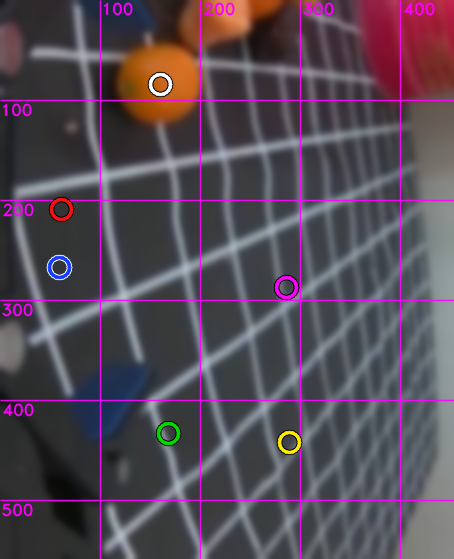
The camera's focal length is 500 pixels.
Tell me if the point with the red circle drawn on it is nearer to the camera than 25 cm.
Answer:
Yes
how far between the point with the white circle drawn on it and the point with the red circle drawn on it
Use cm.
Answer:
5.7
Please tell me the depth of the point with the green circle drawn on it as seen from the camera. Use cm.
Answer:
20.9
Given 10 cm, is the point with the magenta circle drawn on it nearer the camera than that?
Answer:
No
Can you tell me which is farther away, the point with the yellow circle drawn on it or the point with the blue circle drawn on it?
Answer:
point with the yellow circle drawn on it
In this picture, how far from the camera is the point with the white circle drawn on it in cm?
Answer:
17.0
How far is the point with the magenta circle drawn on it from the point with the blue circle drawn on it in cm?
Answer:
15.7
